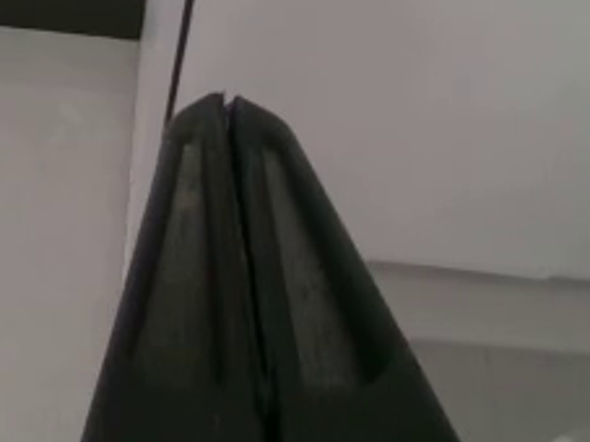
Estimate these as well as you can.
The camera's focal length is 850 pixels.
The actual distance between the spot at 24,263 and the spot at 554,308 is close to 422 mm.
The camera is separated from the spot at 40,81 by 714 mm.
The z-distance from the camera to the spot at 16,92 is 704 mm.
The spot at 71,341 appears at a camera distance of 626 mm.
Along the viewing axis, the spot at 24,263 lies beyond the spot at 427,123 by 205 mm.
